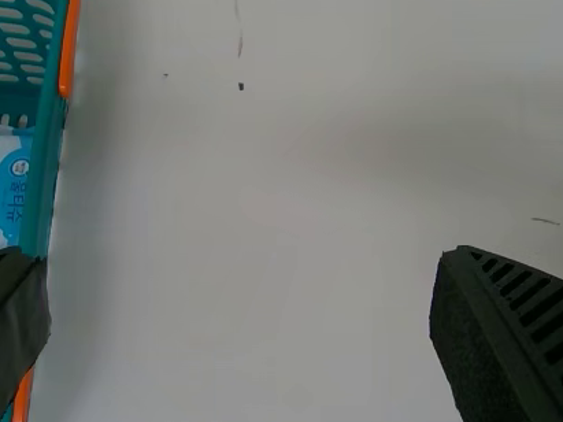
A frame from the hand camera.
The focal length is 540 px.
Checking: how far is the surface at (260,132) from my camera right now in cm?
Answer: 41 centimetres
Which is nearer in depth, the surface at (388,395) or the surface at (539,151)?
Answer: the surface at (388,395)
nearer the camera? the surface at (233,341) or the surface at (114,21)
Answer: the surface at (233,341)
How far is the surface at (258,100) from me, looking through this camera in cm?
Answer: 42 centimetres
